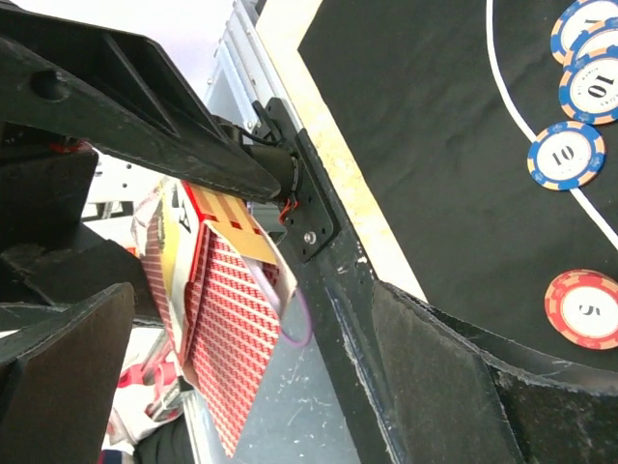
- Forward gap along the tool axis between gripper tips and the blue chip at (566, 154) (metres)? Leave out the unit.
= 0.118
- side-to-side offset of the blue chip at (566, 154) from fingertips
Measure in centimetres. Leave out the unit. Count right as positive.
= 18.5
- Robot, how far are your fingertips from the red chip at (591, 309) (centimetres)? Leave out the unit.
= 20.1
